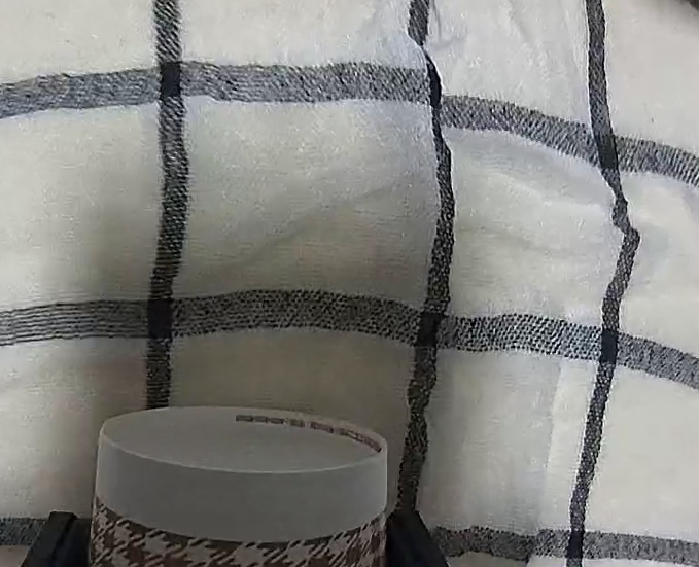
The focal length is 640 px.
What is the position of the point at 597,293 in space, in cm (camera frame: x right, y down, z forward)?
(5.9, 0.1, 14.3)

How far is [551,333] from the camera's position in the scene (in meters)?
0.142

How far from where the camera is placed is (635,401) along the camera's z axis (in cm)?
14.8

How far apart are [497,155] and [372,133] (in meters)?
0.028

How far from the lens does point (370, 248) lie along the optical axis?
13.4 centimetres

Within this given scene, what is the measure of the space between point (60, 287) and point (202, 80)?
53 millimetres

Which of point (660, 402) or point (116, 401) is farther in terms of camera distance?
point (660, 402)

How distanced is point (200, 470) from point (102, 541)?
0.080ft

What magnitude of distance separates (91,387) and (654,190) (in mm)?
140

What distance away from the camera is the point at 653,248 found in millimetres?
145

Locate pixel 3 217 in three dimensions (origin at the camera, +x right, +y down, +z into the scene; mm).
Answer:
(-73, -16, 121)

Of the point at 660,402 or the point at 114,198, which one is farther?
the point at 660,402

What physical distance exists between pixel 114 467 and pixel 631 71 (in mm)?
143

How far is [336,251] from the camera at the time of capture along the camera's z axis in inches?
5.23

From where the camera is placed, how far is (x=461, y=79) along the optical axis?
0.438 feet

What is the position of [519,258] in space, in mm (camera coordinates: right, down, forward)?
(38, -6, 139)

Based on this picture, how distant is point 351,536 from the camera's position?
9.4 centimetres

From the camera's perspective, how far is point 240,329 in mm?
131

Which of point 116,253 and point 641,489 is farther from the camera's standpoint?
point 641,489

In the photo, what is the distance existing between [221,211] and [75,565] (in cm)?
7.5

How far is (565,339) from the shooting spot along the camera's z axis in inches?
5.63
